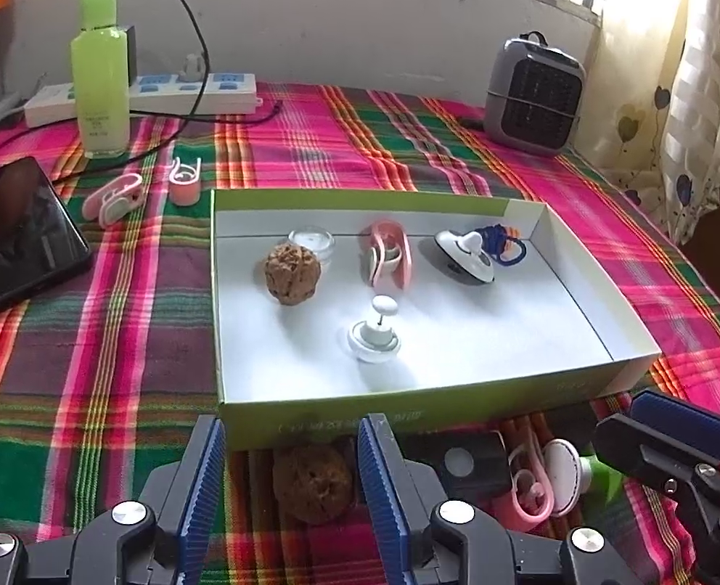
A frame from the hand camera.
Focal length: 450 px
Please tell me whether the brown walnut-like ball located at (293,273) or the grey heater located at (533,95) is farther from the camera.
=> the grey heater
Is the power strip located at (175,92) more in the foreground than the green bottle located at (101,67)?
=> no
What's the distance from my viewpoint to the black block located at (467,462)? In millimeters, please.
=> 163 millimeters
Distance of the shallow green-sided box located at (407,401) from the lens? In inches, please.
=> 6.6 inches
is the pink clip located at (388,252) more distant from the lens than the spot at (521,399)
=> yes
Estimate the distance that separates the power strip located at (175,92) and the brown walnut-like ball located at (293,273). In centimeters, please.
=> 30.2 centimeters
